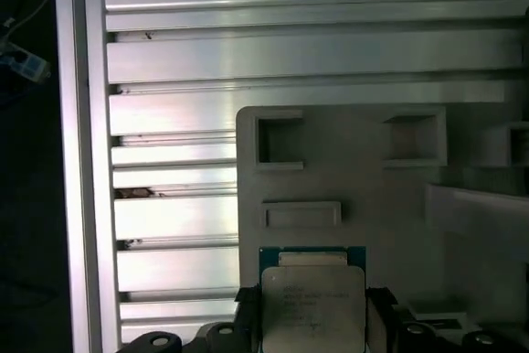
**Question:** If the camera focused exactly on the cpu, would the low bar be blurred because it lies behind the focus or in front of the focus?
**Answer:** behind the focus

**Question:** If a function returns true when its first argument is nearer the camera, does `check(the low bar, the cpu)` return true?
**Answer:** no

